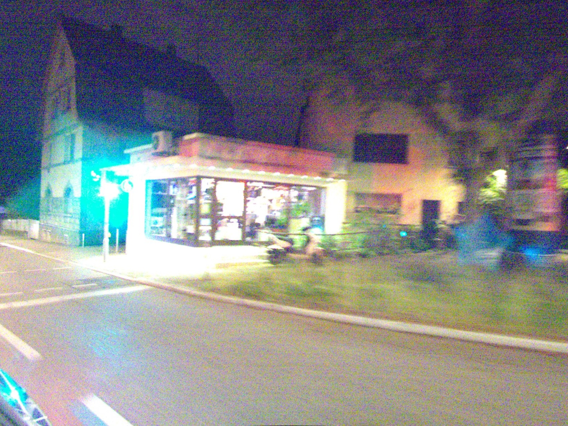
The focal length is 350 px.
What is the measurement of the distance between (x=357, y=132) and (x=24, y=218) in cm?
3360

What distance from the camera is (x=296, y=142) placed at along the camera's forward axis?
114 ft

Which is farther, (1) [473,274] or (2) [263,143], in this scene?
(2) [263,143]

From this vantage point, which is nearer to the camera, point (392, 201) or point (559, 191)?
point (559, 191)

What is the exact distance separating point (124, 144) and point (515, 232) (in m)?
20.0

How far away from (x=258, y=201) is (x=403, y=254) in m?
7.14

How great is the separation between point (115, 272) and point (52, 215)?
16639 millimetres

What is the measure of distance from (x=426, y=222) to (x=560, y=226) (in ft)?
20.6

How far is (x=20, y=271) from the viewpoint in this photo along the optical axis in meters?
11.0

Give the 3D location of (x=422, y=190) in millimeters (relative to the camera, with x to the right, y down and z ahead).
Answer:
(6020, -938, 15158)

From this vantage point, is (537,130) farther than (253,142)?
No

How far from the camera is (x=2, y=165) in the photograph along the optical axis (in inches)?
1725

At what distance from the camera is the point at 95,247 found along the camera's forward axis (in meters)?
19.2

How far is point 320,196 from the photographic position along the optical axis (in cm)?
1523

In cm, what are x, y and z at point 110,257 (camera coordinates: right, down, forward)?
(-662, 167, 1367)

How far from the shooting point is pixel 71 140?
2101 cm

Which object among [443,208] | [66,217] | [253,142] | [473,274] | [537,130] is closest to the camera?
[473,274]

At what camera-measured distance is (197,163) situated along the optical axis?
389 inches

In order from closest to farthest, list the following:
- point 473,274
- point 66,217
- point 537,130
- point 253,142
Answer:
point 473,274 → point 537,130 → point 253,142 → point 66,217

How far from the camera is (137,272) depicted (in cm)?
997

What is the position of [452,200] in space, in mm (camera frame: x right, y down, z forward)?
(7308, -510, 15191)

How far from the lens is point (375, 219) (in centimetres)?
1515

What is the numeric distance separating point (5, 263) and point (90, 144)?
878 centimetres
